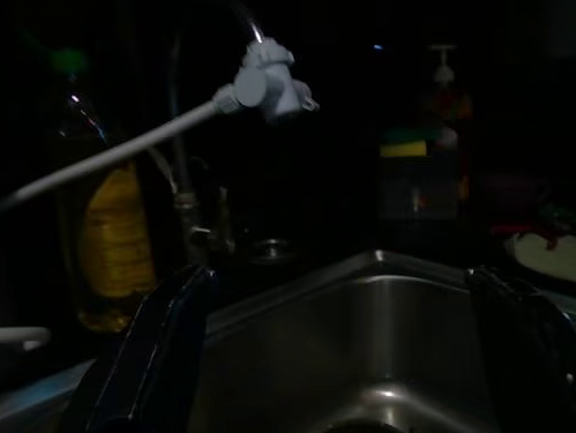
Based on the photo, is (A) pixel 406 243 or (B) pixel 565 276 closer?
(B) pixel 565 276

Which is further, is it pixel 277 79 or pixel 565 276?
pixel 565 276

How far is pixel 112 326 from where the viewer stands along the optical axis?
1.512 feet

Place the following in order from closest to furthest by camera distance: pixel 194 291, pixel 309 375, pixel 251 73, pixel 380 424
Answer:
pixel 194 291
pixel 251 73
pixel 380 424
pixel 309 375

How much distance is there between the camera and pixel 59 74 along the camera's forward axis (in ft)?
1.344

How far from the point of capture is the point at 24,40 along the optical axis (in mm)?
443

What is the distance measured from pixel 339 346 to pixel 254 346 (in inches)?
4.78

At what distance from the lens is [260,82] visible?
352mm

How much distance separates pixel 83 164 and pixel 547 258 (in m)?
0.492

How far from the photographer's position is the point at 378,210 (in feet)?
2.428

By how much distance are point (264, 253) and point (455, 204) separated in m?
0.311

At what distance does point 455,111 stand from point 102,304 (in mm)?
594

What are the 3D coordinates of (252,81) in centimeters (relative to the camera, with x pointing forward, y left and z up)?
(35.3, 2.6, 10.0)

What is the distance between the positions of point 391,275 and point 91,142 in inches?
14.74

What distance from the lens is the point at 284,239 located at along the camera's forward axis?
643 millimetres

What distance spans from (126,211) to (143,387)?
0.408 meters

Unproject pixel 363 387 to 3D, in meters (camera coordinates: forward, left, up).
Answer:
(0.592, -0.096, -0.218)

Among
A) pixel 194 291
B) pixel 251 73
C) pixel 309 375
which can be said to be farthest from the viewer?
pixel 309 375

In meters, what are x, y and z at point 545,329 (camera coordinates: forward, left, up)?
(0.076, -0.043, -0.019)

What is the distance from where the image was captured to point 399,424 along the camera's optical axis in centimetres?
55.6

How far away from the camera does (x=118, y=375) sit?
2.79 inches

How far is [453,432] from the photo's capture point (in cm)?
53.7
